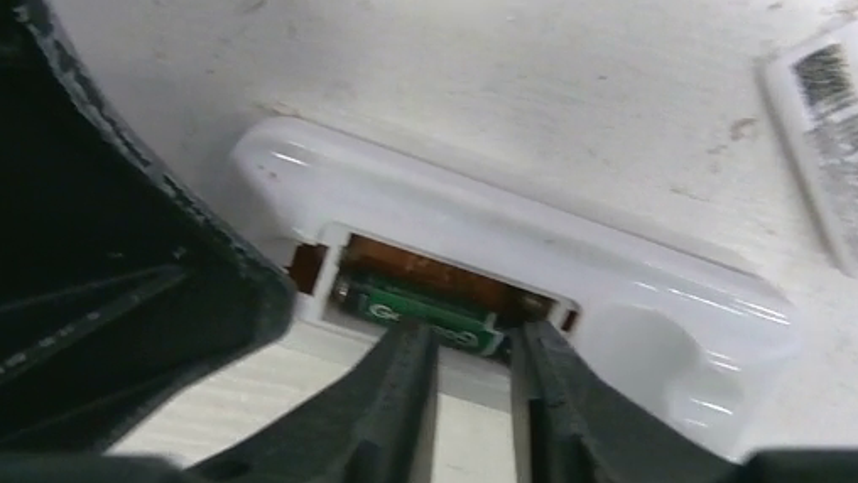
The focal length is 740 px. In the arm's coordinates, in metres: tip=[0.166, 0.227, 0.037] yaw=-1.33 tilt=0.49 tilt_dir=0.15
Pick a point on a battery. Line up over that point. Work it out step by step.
Battery: pixel (375, 298)
Where the gripper would land: (472, 315)
Offset right in the picture: about -0.020 m
Offset up in the picture: about 0.005 m
Picture right, in the arm's axes = (cos(yaw), sin(yaw)) = (cos(-1.33), sin(-1.33)) = (0.238, -0.971)
Picture up, in the arm's axes = (-sin(yaw), cos(yaw)) = (0.971, 0.238)
Move = offset right * picture right + offset up * picture up = -0.020 * (0.238, -0.971) + 0.005 * (0.971, 0.238) = (0.000, 0.021) m
New position = tip + move = (0.166, 0.227) + (0.000, 0.021) = (0.166, 0.248) m
Length of the move = sqrt(0.000^2 + 0.021^2) = 0.021 m
Lined up before the move (within 0.02 m)? 0.021 >= 0.02, so no
